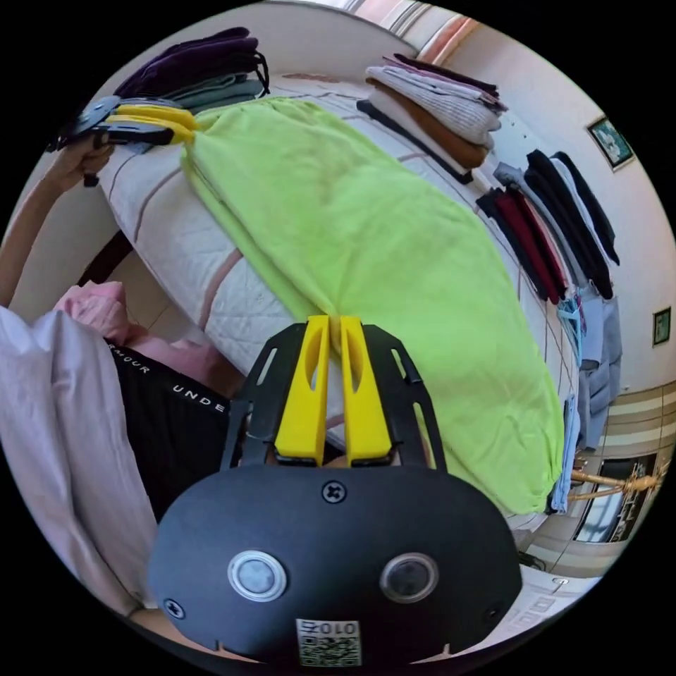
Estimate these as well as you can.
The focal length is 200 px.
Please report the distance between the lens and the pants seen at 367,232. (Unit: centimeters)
20.6
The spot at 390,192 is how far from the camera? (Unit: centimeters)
22.8
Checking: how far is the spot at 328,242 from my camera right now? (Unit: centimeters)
19.6
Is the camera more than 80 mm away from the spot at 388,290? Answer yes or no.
yes
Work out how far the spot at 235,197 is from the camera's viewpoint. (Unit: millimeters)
165
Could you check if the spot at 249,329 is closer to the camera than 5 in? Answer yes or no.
no
